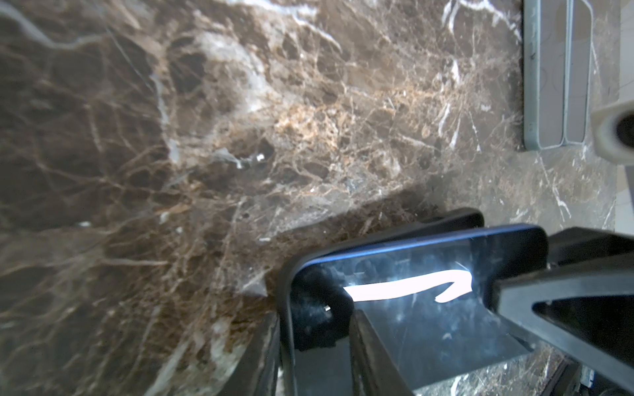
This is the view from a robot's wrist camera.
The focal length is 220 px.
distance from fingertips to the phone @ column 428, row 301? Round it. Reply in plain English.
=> Something like 6 centimetres.
